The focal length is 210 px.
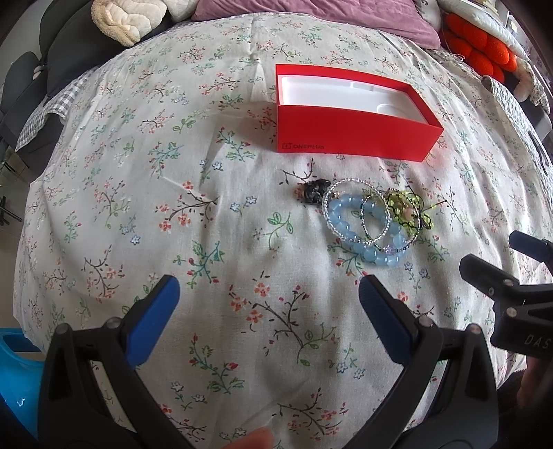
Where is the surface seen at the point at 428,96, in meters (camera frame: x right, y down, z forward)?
(0.295, -0.221, 0.256)

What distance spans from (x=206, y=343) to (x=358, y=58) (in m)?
0.465

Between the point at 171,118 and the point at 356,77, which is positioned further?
the point at 171,118

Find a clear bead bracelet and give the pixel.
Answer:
[340,188]

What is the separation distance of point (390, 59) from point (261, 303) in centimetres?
48.2

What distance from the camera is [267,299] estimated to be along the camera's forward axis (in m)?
0.144

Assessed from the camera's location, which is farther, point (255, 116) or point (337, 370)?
point (255, 116)

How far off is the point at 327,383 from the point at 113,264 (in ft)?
0.652

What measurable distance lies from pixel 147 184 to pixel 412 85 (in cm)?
44.6

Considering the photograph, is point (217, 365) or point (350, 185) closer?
point (217, 365)

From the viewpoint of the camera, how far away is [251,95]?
243 millimetres

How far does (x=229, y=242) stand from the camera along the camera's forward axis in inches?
6.49

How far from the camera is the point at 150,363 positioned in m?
0.115

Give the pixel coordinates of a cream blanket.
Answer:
[128,20]

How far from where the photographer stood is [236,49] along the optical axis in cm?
29.1

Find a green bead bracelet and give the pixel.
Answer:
[407, 210]

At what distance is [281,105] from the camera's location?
6.11 inches

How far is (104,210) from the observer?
18.0cm

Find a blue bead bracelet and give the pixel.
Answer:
(366, 248)

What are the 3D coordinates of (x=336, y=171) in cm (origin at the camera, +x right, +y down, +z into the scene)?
(6.5, -4.4, 19.1)

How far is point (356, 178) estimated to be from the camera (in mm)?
188
